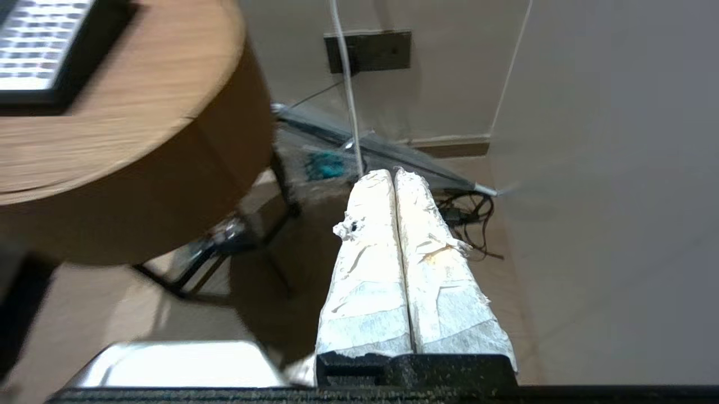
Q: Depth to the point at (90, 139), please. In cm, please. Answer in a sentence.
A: That's 34.8 cm.
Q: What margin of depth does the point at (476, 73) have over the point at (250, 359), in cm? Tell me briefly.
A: 24.1 cm more distance.
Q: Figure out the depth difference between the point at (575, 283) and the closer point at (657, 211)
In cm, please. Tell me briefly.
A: Estimated 18.1 cm.
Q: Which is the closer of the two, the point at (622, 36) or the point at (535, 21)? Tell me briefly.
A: Going with the point at (622, 36).
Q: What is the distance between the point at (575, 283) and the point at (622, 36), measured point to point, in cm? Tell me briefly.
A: About 34.8 cm.
